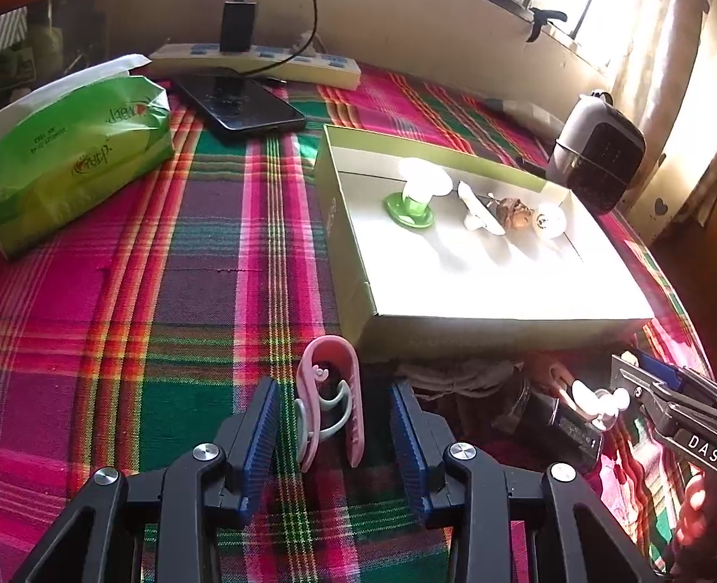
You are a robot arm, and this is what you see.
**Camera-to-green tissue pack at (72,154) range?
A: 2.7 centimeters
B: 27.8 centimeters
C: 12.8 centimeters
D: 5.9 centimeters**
C

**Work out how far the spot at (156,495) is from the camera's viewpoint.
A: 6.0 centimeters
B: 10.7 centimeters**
A

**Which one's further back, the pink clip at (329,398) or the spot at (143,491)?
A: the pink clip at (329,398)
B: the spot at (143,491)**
A

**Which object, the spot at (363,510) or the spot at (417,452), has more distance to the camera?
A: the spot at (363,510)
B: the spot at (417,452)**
A

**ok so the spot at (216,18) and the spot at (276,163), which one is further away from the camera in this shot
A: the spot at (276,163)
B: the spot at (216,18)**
B

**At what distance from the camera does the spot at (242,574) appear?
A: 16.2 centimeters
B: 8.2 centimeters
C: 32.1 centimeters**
B

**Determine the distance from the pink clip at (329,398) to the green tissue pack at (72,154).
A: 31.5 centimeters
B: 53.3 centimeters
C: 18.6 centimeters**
C

